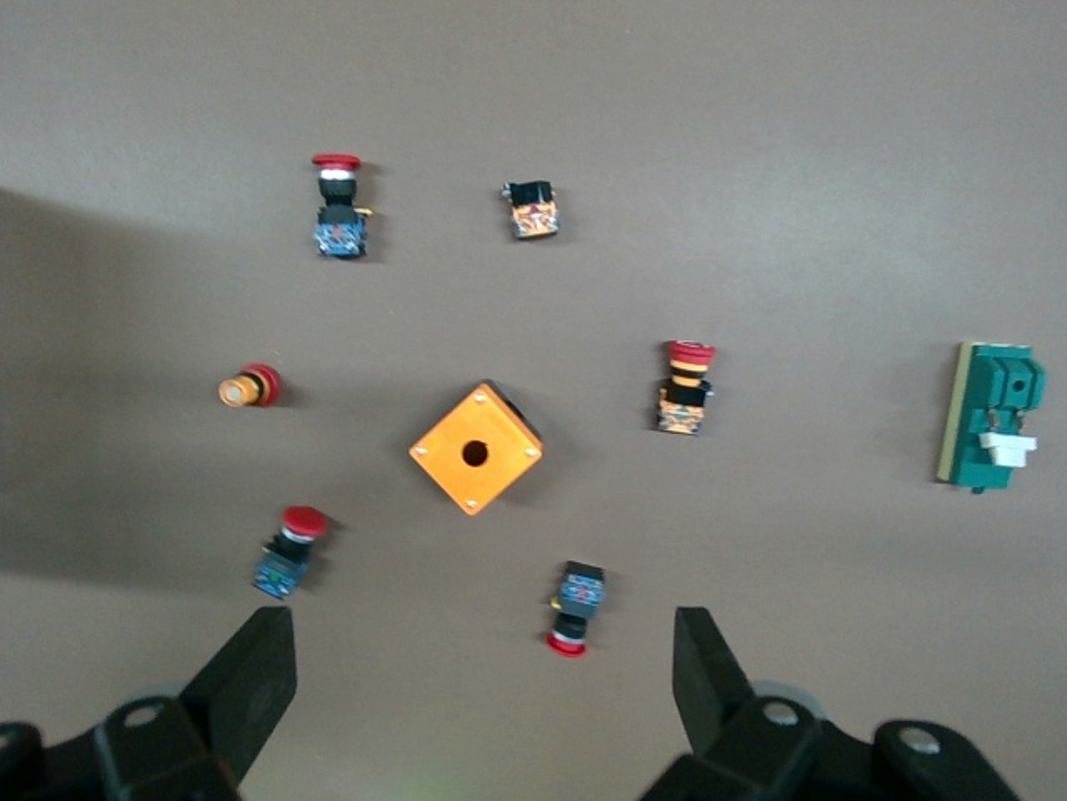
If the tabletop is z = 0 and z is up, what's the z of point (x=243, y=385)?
It's 0.042 meters up.

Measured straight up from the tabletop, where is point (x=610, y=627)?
It's 0.000 meters up.

